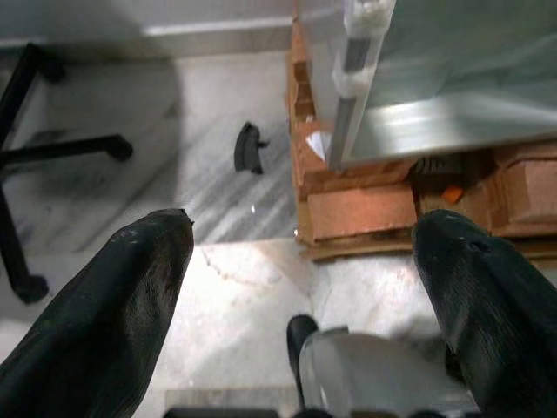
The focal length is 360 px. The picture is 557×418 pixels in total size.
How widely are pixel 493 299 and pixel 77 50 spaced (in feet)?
3.332

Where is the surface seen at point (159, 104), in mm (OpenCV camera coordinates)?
(-287, -248, 831)

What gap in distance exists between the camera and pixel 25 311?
0.674m

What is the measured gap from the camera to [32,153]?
0.743 metres

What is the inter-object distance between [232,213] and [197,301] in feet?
0.621

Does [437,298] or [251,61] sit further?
[251,61]

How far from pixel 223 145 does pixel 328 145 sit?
1.273ft

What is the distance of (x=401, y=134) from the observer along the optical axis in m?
0.501

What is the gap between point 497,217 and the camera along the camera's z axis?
58.9 cm

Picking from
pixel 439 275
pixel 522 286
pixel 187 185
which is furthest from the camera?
pixel 187 185

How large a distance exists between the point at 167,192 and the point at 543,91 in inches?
27.35

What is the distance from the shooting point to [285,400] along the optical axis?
627mm

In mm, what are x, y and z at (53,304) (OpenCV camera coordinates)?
(-39, 16, 60)

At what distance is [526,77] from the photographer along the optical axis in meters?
0.497

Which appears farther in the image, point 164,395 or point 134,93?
point 134,93

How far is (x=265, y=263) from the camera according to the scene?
0.703 metres

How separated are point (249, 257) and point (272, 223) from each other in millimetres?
84

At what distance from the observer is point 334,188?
65.0 cm

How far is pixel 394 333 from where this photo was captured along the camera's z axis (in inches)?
25.86

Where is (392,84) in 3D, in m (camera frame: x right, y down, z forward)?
(0.146, -0.163, 0.463)

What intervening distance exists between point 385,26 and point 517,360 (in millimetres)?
254

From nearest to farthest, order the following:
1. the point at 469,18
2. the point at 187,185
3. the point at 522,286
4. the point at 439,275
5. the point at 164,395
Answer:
the point at 522,286
the point at 439,275
the point at 469,18
the point at 164,395
the point at 187,185

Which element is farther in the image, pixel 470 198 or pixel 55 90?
pixel 55 90
